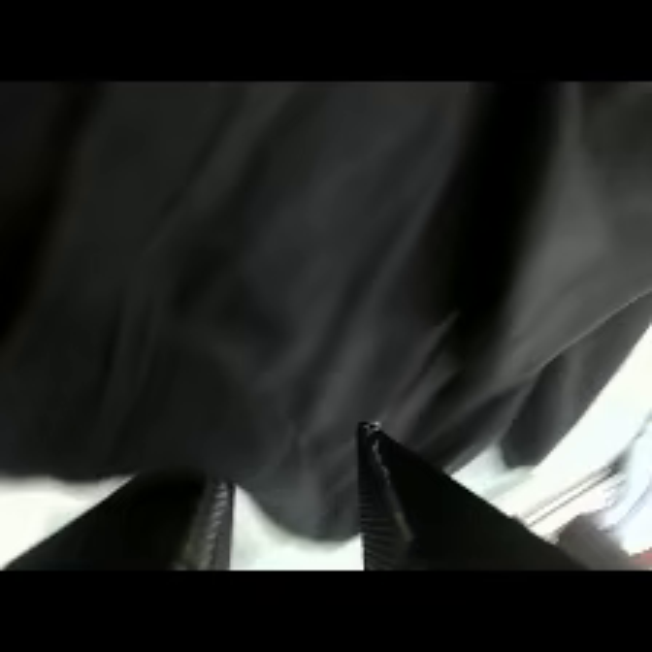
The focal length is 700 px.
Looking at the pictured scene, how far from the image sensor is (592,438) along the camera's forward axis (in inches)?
16.35

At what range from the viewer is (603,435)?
42.7 cm
